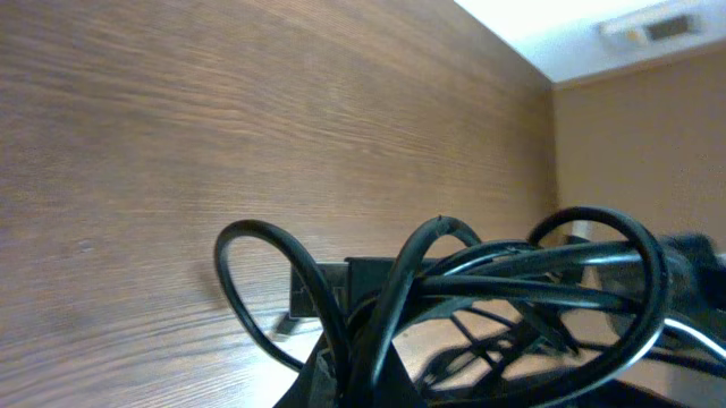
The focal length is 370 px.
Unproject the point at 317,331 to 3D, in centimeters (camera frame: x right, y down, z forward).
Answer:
(-4.2, 11.3, 32.8)

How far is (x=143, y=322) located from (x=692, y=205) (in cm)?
89.9

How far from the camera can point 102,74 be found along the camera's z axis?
0.718 feet

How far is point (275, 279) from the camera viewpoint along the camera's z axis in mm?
299

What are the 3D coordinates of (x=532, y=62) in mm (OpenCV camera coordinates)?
(347, -292, 754)

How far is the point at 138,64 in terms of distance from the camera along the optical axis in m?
0.233

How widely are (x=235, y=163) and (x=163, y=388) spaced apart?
159 mm

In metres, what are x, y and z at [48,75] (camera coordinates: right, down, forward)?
(-0.174, -0.071, 0.201)

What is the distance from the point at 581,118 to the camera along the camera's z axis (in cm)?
82.6

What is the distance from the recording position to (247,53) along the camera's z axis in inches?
11.39

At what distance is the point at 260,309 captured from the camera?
11.37 inches

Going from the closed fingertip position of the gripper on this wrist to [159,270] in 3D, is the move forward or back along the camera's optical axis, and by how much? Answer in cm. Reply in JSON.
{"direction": "forward", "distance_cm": 14.2}

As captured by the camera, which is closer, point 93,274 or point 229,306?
point 93,274

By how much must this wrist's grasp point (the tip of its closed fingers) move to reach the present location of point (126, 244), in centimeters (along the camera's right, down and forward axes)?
(-14.5, -0.9, 12.9)

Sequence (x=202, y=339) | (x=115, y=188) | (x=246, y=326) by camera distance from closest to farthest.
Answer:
(x=115, y=188) → (x=202, y=339) → (x=246, y=326)

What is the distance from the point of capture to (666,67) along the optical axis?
0.728m

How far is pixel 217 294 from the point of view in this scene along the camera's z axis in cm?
26.4

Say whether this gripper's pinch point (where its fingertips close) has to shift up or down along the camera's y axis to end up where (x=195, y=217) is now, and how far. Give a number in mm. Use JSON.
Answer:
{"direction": "up", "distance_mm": 25}

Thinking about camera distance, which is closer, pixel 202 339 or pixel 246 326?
pixel 202 339

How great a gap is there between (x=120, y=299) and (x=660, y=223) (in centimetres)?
89.5

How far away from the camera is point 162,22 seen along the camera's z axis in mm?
244

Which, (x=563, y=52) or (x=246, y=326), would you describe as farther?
(x=563, y=52)

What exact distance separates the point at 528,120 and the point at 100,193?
2.352ft

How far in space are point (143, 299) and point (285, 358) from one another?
121mm

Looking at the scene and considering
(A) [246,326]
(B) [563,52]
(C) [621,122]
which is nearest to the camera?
(A) [246,326]

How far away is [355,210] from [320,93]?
11.6 cm

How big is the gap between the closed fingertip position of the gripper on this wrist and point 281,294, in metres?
0.222
